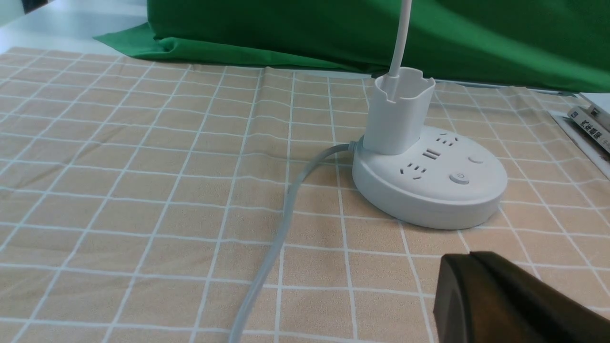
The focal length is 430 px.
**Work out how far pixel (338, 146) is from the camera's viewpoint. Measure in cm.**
It's roughly 43.6cm from the lens.

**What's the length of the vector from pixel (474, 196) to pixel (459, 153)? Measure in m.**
Somewhere around 0.062m.

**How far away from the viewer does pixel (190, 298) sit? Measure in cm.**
Depth: 27.2cm.

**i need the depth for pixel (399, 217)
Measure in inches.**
It's roughly 13.9in from the lens.

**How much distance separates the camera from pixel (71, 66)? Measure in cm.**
About 53.4cm from the camera.

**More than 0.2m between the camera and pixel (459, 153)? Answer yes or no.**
Yes

